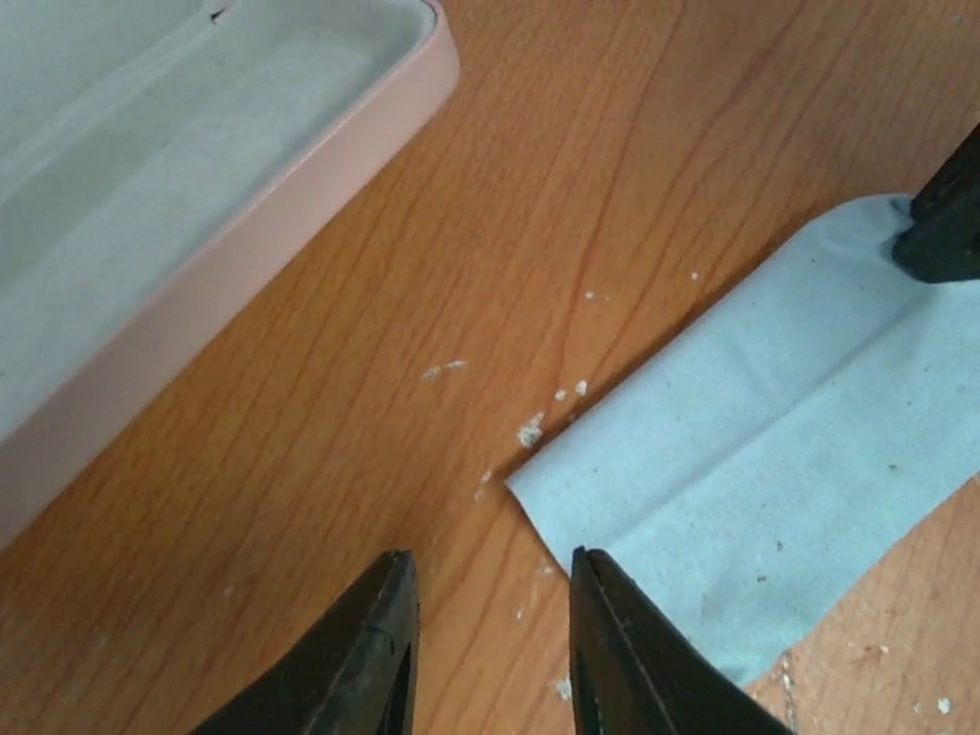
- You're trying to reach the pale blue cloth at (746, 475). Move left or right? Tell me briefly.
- Right, I think.
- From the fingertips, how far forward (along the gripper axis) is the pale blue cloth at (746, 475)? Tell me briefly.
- Something like 4.8 cm.
